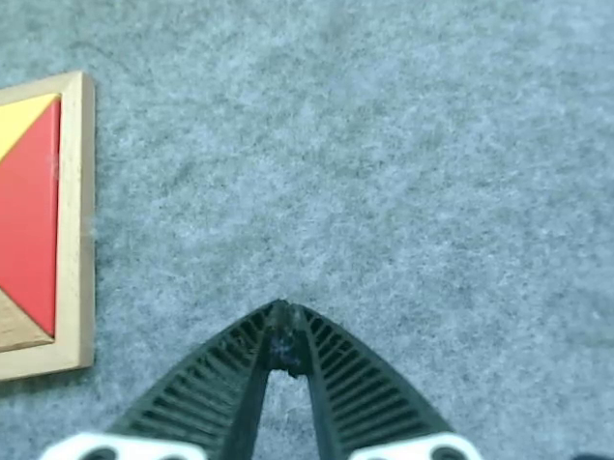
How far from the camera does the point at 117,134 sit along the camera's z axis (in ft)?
0.595

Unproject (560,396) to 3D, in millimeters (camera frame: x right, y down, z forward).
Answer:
(75, 49, 127)

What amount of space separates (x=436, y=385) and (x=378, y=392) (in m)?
0.054

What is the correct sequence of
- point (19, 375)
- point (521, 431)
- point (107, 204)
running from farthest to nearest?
1. point (107, 204)
2. point (19, 375)
3. point (521, 431)

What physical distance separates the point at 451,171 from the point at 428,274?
37mm

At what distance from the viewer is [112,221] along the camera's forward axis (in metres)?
0.170

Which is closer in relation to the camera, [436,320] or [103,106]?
[436,320]

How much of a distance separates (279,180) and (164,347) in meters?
0.072

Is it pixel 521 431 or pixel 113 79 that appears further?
pixel 113 79

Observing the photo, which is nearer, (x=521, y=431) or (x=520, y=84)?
(x=521, y=431)

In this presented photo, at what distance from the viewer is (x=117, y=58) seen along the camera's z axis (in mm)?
193

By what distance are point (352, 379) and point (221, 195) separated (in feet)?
0.310

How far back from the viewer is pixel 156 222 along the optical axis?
0.546ft

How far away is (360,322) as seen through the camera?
0.469ft

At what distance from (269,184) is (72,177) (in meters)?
0.076

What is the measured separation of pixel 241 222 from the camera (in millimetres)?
160

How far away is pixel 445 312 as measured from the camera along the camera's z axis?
13.9cm

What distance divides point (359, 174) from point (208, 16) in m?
0.099

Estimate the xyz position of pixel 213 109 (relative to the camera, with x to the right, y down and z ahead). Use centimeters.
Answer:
(-3.7, -4.8, 17.6)

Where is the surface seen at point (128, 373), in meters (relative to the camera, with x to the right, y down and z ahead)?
(-0.062, 0.050, 0.153)

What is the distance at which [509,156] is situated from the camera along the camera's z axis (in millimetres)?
148

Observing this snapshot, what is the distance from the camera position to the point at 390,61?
167 mm

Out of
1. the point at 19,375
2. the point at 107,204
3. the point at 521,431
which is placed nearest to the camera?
the point at 521,431
